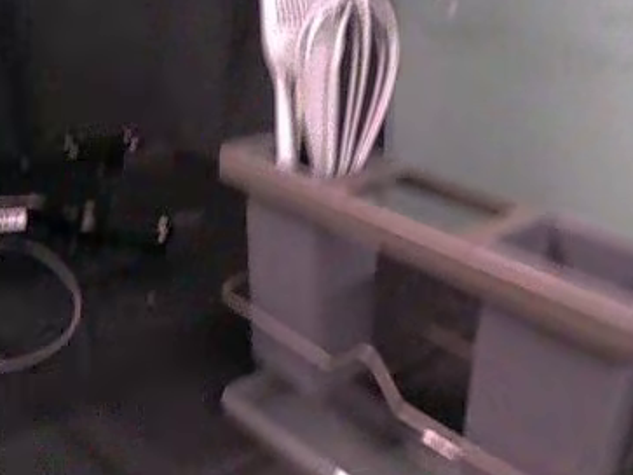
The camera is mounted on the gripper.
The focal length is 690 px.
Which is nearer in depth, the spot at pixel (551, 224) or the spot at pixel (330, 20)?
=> spot at pixel (551, 224)
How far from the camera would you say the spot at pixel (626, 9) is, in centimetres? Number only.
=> 71.6
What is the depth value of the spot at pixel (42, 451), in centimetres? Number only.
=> 38.2
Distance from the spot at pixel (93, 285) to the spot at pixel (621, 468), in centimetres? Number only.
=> 41.7
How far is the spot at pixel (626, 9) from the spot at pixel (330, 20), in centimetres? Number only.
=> 54.0
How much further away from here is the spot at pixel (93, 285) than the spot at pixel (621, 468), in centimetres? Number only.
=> 29.6
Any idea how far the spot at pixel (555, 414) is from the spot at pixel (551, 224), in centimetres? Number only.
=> 7.5
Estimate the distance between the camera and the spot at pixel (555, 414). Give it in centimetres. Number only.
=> 24.2
